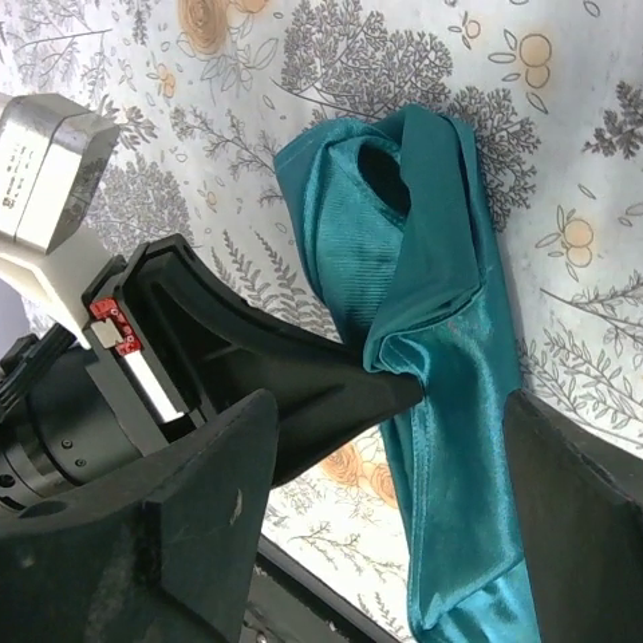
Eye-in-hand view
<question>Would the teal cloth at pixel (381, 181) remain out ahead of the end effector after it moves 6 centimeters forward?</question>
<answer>yes</answer>
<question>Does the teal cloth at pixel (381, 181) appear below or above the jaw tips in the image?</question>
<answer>above</answer>
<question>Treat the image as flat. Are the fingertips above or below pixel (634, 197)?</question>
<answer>below</answer>
